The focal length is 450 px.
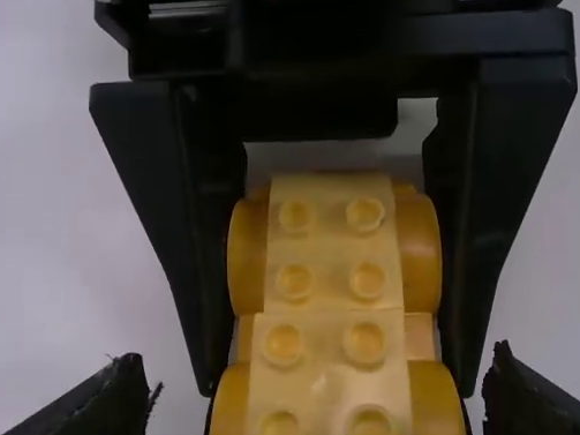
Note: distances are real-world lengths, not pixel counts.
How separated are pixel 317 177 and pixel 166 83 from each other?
0.044m

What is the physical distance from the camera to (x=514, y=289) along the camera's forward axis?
0.447ft

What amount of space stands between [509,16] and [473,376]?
80 millimetres

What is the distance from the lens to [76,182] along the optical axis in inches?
6.79

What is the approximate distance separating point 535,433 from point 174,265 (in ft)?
0.257

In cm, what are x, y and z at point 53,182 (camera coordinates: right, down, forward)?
(-8.9, -1.3, 17.3)

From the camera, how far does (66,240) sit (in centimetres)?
16.1

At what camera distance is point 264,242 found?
114 millimetres

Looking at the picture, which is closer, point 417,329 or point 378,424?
point 378,424

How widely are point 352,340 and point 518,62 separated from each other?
2.57 inches

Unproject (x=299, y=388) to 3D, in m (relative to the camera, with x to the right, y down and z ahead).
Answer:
(0.002, 0.035, 0.092)

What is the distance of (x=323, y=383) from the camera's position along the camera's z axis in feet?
0.302

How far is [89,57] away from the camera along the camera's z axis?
0.670ft

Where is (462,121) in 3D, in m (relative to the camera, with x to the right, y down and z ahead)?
(0.037, -0.021, 0.095)

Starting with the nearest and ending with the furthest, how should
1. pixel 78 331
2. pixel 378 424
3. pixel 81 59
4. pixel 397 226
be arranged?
pixel 378 424 → pixel 397 226 → pixel 78 331 → pixel 81 59

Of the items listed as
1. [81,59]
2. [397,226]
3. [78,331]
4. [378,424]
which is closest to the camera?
[378,424]

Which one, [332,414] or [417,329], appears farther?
[417,329]

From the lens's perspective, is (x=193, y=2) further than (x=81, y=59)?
No

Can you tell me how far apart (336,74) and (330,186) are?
0.104 feet

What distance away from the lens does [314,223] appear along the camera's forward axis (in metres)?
0.108

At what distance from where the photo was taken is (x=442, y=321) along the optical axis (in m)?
0.112

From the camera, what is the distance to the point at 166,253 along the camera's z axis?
104 mm

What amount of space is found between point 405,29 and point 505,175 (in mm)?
36
